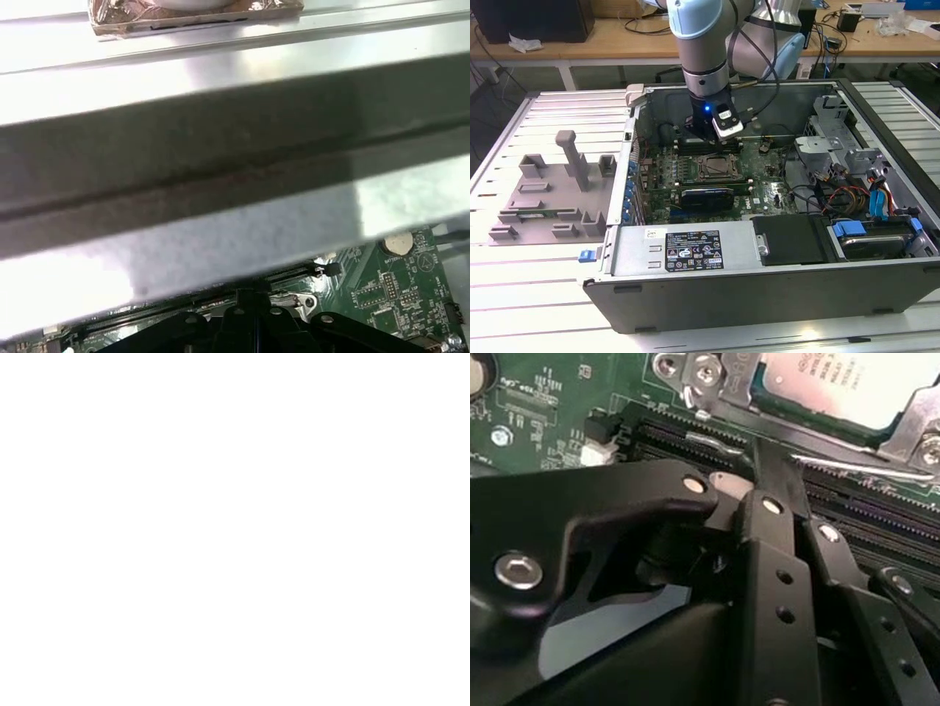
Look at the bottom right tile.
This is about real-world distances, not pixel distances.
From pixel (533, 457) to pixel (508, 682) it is 134 mm.
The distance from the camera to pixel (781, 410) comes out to 151 mm.
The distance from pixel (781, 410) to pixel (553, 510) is 86 mm.
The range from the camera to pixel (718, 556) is 117 mm.
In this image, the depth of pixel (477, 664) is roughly 72 mm.
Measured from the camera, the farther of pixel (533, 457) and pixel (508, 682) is pixel (533, 457).
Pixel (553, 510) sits 87 mm from the camera.
